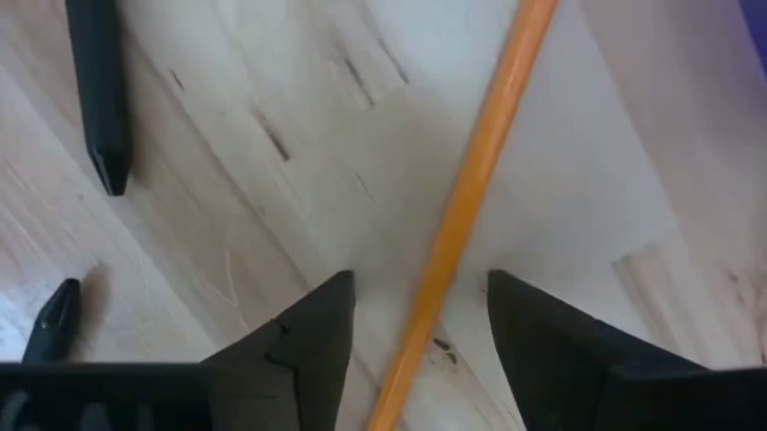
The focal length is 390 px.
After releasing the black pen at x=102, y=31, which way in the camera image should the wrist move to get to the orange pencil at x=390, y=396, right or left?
Right.
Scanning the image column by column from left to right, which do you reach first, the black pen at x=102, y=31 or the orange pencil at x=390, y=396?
The black pen.
